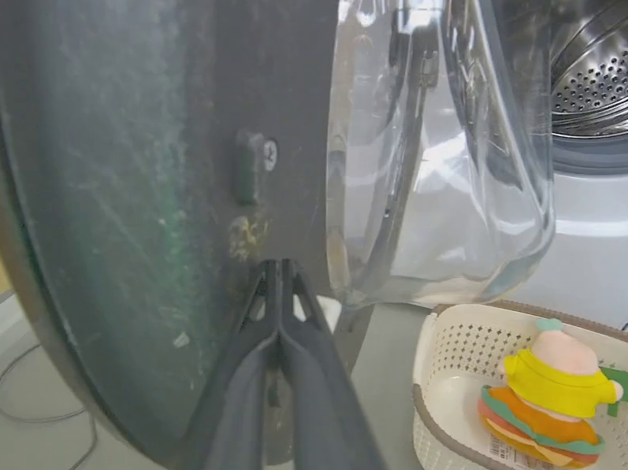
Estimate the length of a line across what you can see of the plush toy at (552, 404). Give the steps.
Actual size: about 15.8 cm
Opposite edges: (521, 451), (591, 349)
Size in the image = sqrt((591 - 521)^2 + (451 - 349)^2) = 124 px
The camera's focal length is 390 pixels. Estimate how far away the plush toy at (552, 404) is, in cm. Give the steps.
Distance from the camera = focal length * actual size / size in the image = 390 * 15.8 / 124 = 49.7 cm
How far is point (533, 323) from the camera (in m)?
0.515
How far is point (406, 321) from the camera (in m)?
0.706
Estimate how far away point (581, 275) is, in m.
0.530
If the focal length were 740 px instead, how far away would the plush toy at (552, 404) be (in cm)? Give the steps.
Distance from the camera = focal length * actual size / size in the image = 740 * 15.8 / 124 = 94.3 cm
